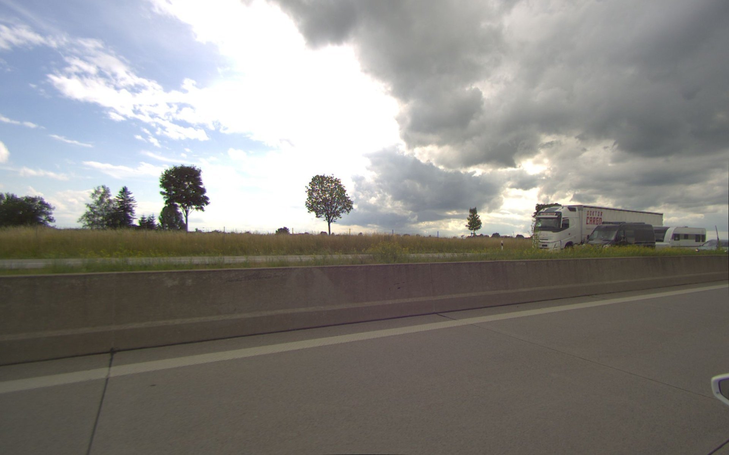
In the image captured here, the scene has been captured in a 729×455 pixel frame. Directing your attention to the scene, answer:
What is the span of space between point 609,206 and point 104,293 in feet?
122

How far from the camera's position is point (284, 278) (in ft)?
18.6

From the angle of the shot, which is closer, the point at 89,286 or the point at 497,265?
the point at 89,286

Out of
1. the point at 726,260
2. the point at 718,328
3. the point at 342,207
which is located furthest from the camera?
the point at 342,207

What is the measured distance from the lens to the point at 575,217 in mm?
30199

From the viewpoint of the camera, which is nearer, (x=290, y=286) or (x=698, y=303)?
(x=290, y=286)

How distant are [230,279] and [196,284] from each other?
442 millimetres

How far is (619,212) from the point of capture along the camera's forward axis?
110ft

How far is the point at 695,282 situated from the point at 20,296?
1606 cm

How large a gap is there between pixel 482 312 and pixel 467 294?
0.62 m

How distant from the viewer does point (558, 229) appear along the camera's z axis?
1192 inches

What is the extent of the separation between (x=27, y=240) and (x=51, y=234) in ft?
5.69

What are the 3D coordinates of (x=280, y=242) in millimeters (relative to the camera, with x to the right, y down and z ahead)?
(-6561, 853, 28223)

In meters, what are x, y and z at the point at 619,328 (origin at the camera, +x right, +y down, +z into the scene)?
(4.01, 1.50, 5.94)

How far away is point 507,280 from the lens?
818cm

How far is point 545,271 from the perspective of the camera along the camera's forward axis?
891 cm

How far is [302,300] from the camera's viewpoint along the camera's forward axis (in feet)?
18.8

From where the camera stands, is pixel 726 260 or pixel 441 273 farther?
pixel 726 260

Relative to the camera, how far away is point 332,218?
1590 inches

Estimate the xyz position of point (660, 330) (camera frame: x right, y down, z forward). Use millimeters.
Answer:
(4639, 1535, 5924)

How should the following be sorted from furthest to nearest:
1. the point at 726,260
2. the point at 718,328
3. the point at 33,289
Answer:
the point at 726,260 → the point at 718,328 → the point at 33,289

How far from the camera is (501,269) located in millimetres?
8120

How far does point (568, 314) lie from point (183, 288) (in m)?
6.48
